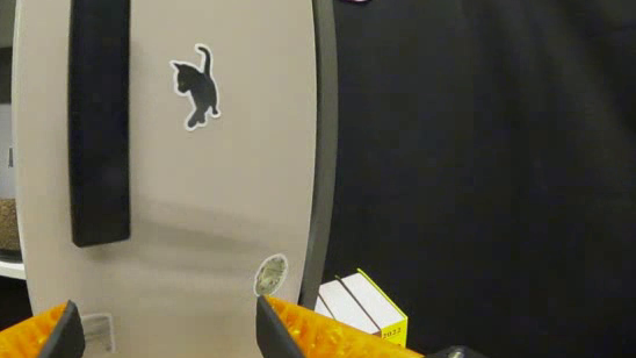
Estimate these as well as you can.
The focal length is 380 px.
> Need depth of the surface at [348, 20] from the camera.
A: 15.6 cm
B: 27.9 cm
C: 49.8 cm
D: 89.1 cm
D
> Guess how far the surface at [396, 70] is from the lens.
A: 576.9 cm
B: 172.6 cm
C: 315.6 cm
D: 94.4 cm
D
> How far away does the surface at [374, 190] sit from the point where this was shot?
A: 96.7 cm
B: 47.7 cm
A
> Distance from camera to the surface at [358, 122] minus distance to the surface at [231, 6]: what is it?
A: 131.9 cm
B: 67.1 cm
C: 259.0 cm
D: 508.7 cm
B
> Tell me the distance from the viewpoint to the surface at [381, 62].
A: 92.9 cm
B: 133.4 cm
A
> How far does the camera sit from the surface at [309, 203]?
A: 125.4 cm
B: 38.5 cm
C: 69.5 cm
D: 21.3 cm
B
